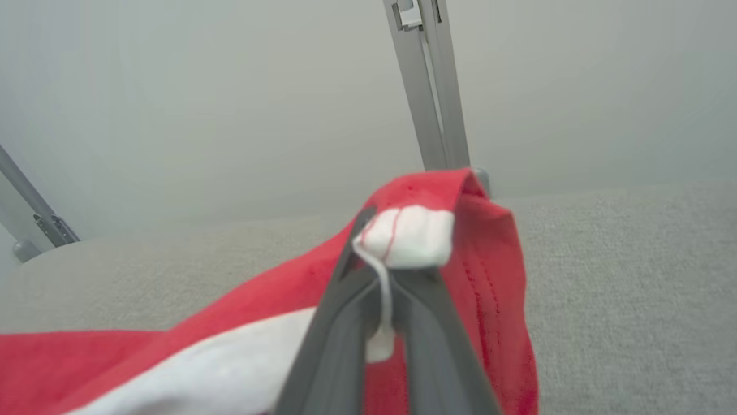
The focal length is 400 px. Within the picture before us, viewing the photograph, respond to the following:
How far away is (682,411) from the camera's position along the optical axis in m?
0.175

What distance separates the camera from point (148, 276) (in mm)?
392

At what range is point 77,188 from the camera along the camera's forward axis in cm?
92.0

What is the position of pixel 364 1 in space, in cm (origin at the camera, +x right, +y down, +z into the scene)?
(-0.6, -27.9, 52.8)

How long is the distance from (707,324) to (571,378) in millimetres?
78

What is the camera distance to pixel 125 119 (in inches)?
29.83

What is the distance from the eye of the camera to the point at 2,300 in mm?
452

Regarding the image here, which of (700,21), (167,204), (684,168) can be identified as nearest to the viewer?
(700,21)

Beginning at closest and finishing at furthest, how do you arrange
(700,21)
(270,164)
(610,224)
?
(610,224) < (700,21) < (270,164)

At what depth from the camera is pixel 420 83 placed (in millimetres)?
579

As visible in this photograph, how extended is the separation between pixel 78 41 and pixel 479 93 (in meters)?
0.687

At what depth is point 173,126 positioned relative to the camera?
0.738m

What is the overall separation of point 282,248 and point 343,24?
1.150 ft

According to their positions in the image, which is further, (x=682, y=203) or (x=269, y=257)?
(x=269, y=257)

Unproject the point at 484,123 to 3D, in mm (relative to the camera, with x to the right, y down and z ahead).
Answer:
(172, -125, 589)

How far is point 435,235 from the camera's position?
8.5 cm

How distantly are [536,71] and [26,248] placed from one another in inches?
43.78

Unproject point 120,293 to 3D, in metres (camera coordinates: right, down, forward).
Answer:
(-0.233, 0.081, 0.378)

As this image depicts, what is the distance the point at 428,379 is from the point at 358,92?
0.583m

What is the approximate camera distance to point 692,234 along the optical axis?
0.257 metres

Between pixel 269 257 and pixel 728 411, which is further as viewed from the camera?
pixel 269 257

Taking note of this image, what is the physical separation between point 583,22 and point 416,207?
519 millimetres
